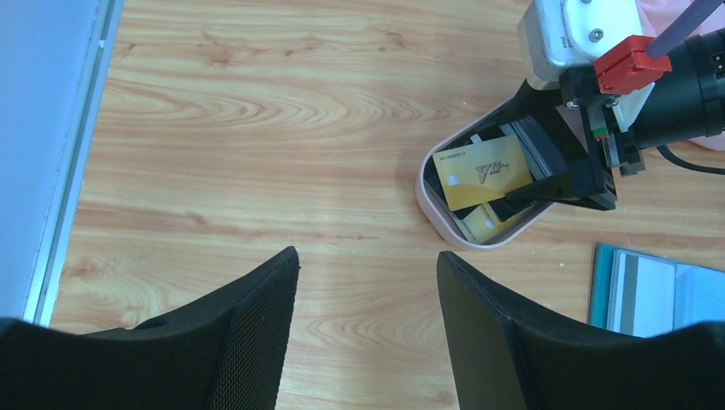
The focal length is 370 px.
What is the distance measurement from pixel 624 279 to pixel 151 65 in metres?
0.501

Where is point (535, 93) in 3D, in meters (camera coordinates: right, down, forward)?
(0.127, -0.088, 0.280)

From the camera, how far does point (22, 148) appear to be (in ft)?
1.082

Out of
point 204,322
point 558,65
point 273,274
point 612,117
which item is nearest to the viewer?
point 204,322

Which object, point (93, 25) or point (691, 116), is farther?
point (93, 25)

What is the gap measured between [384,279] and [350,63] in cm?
22.1

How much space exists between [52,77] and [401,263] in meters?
0.381

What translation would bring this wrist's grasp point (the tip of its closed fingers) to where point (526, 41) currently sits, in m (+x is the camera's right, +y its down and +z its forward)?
(0.080, -0.103, 0.036)

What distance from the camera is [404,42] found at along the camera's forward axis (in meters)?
0.388

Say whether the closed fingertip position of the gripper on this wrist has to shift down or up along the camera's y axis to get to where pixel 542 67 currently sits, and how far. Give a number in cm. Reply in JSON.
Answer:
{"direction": "up", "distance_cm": 8.5}

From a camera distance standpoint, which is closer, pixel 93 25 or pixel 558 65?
pixel 558 65

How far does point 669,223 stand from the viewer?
0.359 metres

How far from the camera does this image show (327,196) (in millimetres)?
350

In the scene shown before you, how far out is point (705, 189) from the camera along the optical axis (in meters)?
0.369

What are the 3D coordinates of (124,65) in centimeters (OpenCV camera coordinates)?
(-24.7, -14.5, 36.9)

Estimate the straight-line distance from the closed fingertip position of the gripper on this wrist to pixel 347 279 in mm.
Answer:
192

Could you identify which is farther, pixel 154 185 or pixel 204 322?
pixel 154 185

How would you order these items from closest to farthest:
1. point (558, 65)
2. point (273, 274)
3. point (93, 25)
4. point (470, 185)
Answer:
point (273, 274), point (558, 65), point (470, 185), point (93, 25)

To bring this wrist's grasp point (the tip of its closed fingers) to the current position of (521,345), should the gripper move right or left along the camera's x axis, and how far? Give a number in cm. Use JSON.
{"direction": "right", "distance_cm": 2.9}

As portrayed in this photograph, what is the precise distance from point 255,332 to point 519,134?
32.0cm

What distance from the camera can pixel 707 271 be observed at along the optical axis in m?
0.338

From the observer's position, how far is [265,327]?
0.103 meters

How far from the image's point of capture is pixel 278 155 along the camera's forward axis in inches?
14.02

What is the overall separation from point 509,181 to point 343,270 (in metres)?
0.170

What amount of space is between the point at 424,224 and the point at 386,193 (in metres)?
0.046

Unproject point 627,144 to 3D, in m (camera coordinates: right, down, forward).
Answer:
(0.145, -0.036, 0.205)

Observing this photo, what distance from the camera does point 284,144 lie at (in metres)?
0.359
